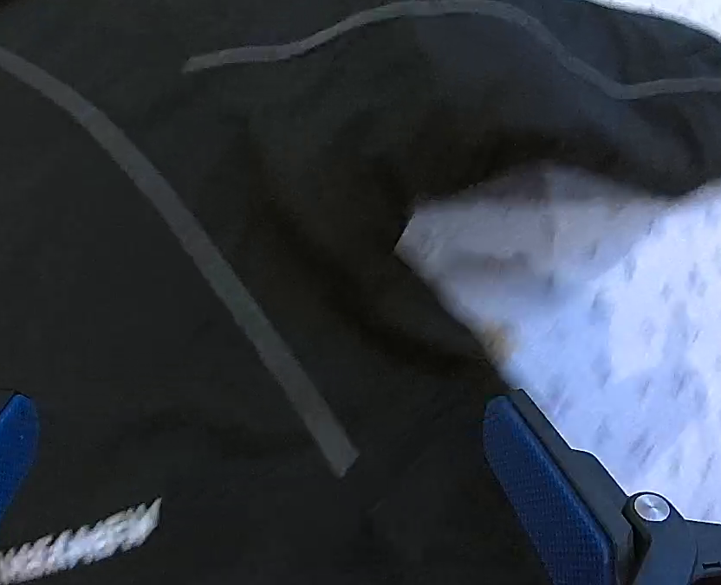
what is distance of pixel (434, 78) to the camera
Report lengths in millimetres.
Answer: 218 millimeters
Report the depth value at pixel (133, 177). Report lengths in millimetres.
Answer: 210 millimeters
distance from camera to pixel (45, 507)? Report lengths in millimetres.
Answer: 156 millimeters
Find the depth of pixel (603, 438). Report lengths in millimetres.
Answer: 245 millimeters
quick q: pixel (678, 216) farther from cam than pixel (196, 105)? (Y/N)
Answer: Y
depth from camera for pixel (351, 115)
Report lengths in millimetres.
Answer: 212 millimeters
